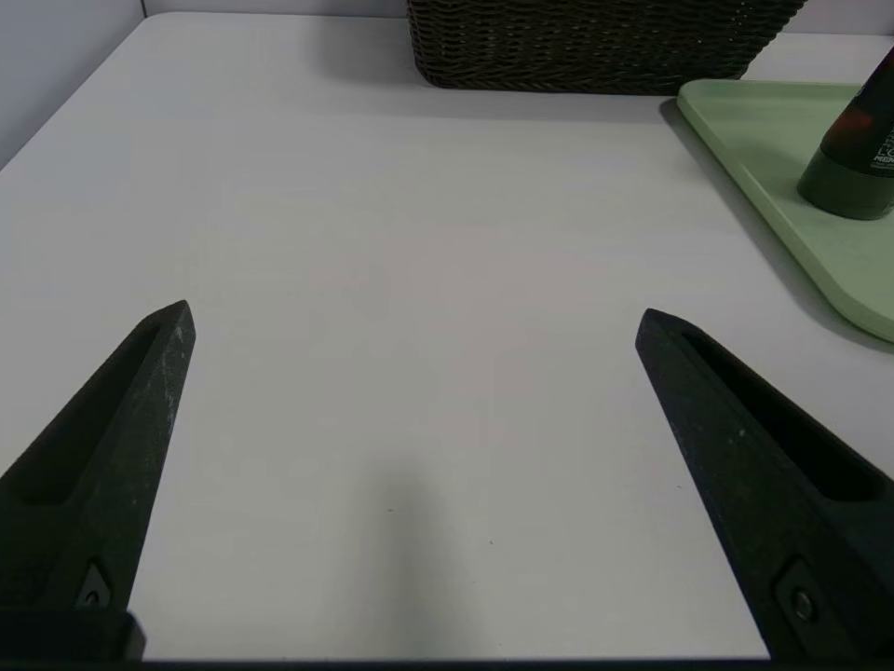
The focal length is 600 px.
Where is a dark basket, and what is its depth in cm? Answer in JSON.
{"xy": [520, 45], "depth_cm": 40.6}
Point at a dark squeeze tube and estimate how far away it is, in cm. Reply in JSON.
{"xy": [872, 159], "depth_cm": 29.7}
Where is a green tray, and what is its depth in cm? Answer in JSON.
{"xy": [884, 264], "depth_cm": 29.0}
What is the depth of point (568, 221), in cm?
31.6
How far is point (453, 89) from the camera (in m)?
0.44
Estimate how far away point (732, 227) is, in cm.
31.5
